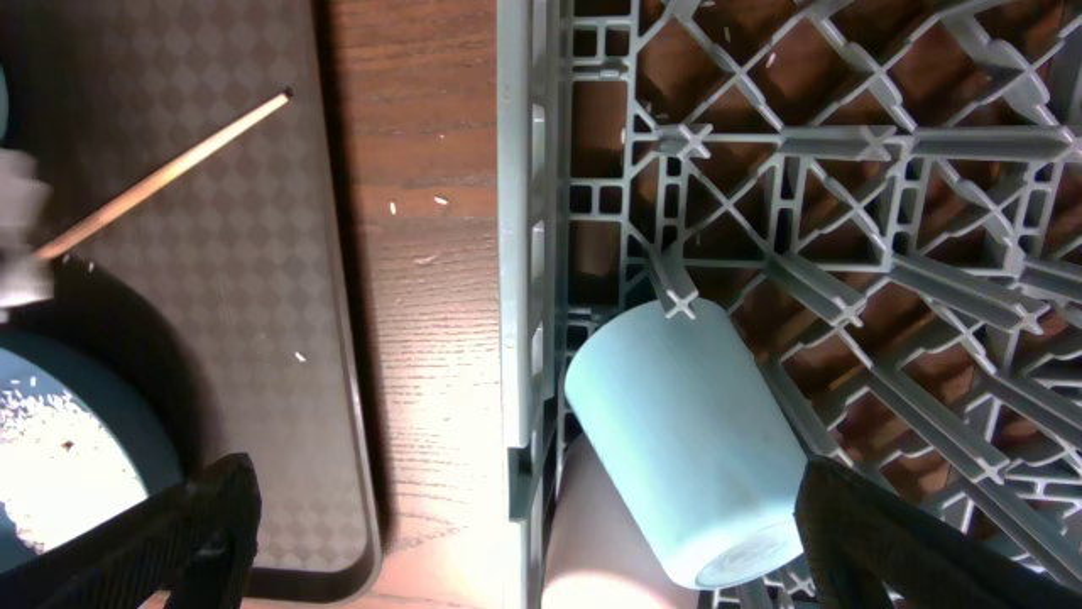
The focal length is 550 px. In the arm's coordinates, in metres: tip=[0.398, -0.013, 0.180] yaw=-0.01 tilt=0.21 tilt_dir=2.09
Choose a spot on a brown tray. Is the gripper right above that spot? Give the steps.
Brown tray: at (205, 307)
Where the gripper would land: (578, 283)
Offset right in the image ≈ -0.210 m
Offset up in the image ≈ -0.021 m
Image right, in the arm's axes = (cos(yaw), sin(yaw)) = (cos(-0.01), sin(-0.01)) = (1.000, -0.010)
Image up, in the arm's axes = (-sin(yaw), cos(yaw)) = (0.010, 1.000)
Move = offset right * image right + offset up * image up = -0.210 * (1.000, -0.010) + (-0.021) * (0.010, 1.000) = (-0.210, -0.019) m
New position = tip + move = (0.398, -0.013) + (-0.210, -0.019) = (0.188, -0.032) m
Length of the move = sqrt((-0.210)^2 + (-0.019)^2) = 0.211 m
Lined up (within 0.02 m)? 0.211 >= 0.02, so no
